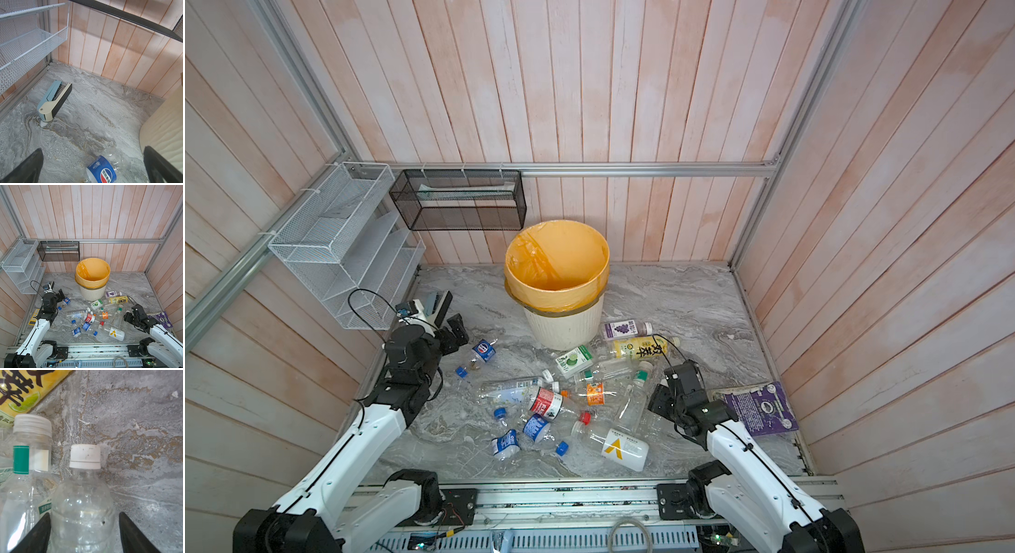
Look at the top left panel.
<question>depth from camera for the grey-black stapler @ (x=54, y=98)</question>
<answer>0.336 metres</answer>
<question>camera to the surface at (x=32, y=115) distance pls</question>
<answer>0.315 metres</answer>
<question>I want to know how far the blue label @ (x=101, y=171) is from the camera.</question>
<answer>0.210 metres</answer>
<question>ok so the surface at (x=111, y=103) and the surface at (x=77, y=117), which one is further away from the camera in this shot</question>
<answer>The surface at (x=111, y=103)</answer>
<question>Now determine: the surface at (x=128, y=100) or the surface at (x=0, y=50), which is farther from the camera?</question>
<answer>The surface at (x=128, y=100)</answer>
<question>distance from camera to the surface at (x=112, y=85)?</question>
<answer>0.490 metres</answer>
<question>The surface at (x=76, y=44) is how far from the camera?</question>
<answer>0.486 metres</answer>
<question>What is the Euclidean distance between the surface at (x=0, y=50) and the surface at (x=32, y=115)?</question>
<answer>0.182 metres</answer>
